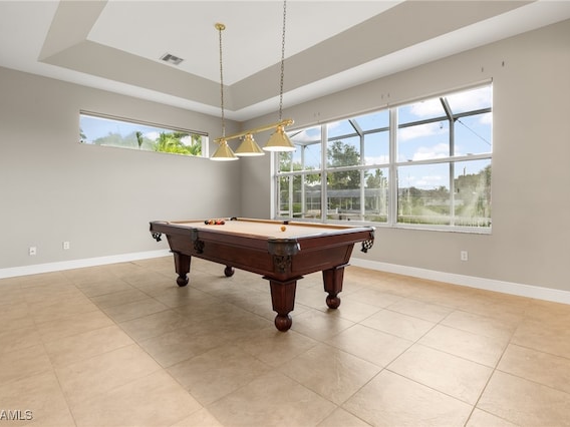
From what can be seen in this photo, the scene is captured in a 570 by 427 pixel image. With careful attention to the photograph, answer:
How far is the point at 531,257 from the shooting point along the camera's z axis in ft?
11.0

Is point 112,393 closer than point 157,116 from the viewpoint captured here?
Yes

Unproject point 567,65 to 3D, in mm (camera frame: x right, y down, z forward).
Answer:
(2847, -1491, 3105)

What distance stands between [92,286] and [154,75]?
3.31 metres

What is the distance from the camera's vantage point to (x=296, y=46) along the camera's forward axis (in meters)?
4.28

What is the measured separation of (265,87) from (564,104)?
400 cm

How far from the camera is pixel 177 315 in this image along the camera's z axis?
2.82m

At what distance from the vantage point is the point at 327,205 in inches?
218

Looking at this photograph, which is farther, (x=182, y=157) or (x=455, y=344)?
(x=182, y=157)

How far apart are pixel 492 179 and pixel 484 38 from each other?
5.22ft

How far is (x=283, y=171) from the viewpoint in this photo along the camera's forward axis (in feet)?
20.9

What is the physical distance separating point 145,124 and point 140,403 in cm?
512

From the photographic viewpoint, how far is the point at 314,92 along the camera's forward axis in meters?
5.16

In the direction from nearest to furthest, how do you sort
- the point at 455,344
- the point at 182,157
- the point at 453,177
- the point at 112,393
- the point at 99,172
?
the point at 112,393
the point at 455,344
the point at 453,177
the point at 99,172
the point at 182,157

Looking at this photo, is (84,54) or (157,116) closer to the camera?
(84,54)

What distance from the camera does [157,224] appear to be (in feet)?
12.2

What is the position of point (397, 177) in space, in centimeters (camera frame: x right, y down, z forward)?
(168, -53, 458)

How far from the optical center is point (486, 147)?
12.3 ft

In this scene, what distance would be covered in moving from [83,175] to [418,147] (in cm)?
514

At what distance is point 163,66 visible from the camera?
4.90m

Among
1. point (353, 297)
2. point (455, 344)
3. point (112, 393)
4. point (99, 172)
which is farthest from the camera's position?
point (99, 172)

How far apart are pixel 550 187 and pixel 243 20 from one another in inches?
153

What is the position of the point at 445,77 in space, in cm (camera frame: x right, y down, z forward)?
(204, -173, 392)
